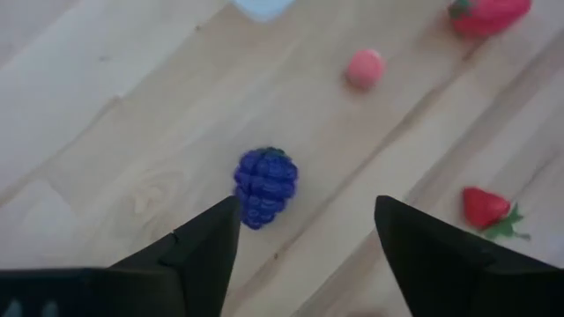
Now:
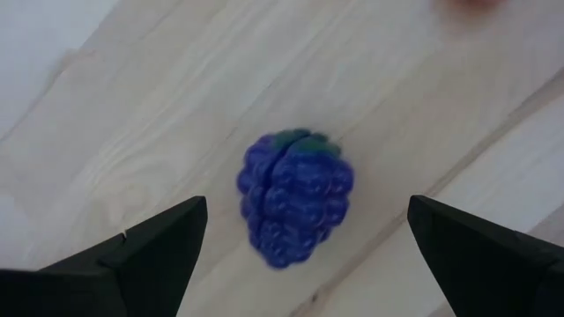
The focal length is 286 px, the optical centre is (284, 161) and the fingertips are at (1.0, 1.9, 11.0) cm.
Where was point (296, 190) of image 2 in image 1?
[268, 177]
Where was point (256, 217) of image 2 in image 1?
[245, 195]
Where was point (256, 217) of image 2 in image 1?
[245, 194]
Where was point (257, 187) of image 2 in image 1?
[246, 176]
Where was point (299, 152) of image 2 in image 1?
[269, 157]
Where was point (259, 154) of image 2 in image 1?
[248, 158]
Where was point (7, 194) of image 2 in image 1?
[58, 192]
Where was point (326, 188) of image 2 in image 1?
[284, 176]
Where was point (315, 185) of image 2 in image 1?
[278, 174]
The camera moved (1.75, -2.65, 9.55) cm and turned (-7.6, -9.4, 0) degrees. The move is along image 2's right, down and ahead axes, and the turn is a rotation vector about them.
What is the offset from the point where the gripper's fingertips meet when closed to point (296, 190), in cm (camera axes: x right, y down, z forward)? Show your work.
Match in image 1: (268, 177)
Lens distortion: small
Corrected for the turn = (268, 177) rotated by (7.6, 9.4, 0) degrees = (315, 139)
Shift in y = 139 - 190 = -51 px
Pixels from centre = 139 - 161 = -22 px
Depth = (focal length * move down - pixels from centre * move ahead) / shift = (286 * (-2.65) - (-22) * 9.55) / (-51) = (-757.9 - (-210.1)) / (-51) = -547.8 / (-51) = 10.7 cm
Right of the camera = (x - centre x) * depth / focal length = (296 - 284) * 10.7 / 286 = 0.4 cm
Down from the camera = (y - centre y) * depth / focal length = (190 - 161) * 10.7 / 286 = 1.1 cm
From the fingertips = (right, down, depth) - fingertips = (0.4, 1.1, 10.7) - (1.0, 1.9, 11.0) = (-0.6, -0.8, -0.3) cm
Between the fingers? yes
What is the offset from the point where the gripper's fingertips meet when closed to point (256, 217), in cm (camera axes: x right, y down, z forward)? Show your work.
Match in image 1: (245, 195)
Lens distortion: small
Corrected for the turn = (245, 195) rotated by (7.6, 9.4, 0) degrees = (292, 157)
Shift in y = 157 - 217 = -60 px
Pixels from centre = 157 - 161 = -4 px
Depth = (focal length * move down - pixels from centre * move ahead) / shift = (286 * (-2.65) - (-4) * 9.55) / (-60) = (-757.9 - (-38.2)) / (-60) = -719.7 / (-60) = 12.0 cm
Right of the camera = (x - centre x) * depth / focal length = (256 - 284) * 12.0 / 286 = -1.2 cm
Down from the camera = (y - centre y) * depth / focal length = (217 - 161) * 12.0 / 286 = 2.3 cm
From the fingertips = (right, down, depth) - fingertips = (-1.2, 2.3, 12.0) - (1.0, 1.9, 11.0) = (-2.2, 0.4, 1.0) cm
Between the fingers? maybe
